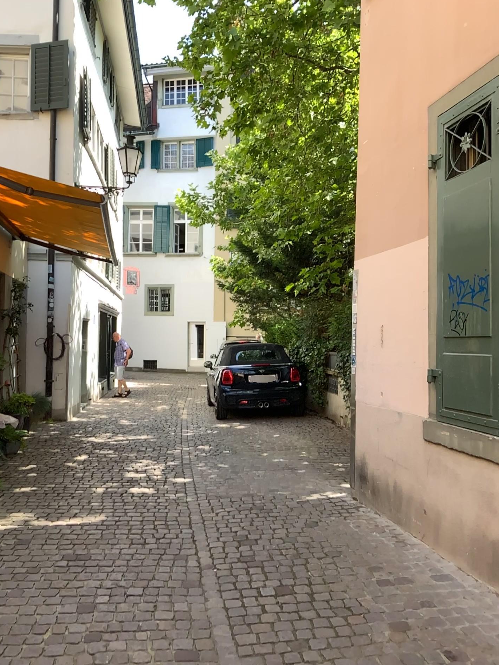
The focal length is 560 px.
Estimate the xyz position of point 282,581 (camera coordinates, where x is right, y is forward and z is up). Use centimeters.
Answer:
(19, 336, -148)

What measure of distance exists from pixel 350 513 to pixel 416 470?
802 mm

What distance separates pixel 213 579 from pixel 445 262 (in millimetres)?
2469

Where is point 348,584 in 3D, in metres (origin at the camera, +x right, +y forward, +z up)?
(0.58, 3.31, -1.48)

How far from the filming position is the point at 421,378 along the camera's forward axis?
4047mm

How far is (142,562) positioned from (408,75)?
13.1 ft

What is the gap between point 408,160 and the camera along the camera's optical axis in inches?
169

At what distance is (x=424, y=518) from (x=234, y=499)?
170 centimetres

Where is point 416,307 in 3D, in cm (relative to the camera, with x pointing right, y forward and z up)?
(123, 413, 18)

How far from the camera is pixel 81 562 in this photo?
3.54 m

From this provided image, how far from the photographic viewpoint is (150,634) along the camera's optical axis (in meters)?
2.75

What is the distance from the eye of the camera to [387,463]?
14.9 ft

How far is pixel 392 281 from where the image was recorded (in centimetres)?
452

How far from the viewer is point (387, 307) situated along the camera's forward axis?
4621 mm

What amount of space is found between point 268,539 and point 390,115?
11.4 ft

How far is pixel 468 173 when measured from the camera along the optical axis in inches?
138

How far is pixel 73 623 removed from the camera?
281 cm

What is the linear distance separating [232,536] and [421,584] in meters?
1.39
